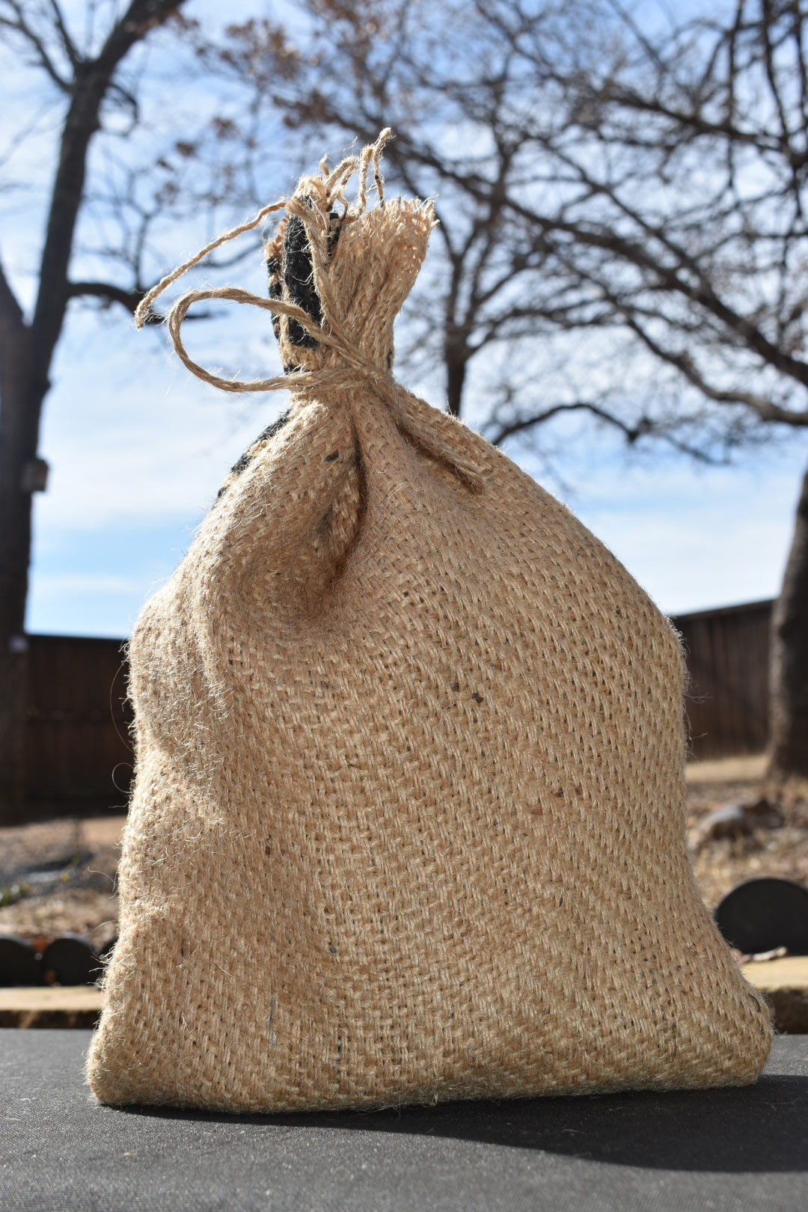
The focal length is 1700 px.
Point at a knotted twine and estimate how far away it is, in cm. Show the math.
Pixel: (327, 328)
Opposite edges: (240, 226), (473, 491)
Span in the image = √((473 - 240)² + (491 - 226)²) = 353 px
Physical span ≈ 10.6 cm
Distance = focal length · physical span / span in the image = 1700 · 10.6 / 353 = 51.0 cm
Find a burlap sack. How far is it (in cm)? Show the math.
Pixel: (400, 764)
Opposite edges: (320, 175), (451, 1091)
Span in the image = √((451 - 320)² + (1091 - 175)²) = 925 px
Physical span ≈ 25.5 cm
Distance = focal length · physical span / span in the image = 1700 · 25.5 / 925 = 46.9 cm
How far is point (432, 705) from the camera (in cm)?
46.4
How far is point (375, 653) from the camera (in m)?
0.465
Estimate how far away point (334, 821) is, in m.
0.460
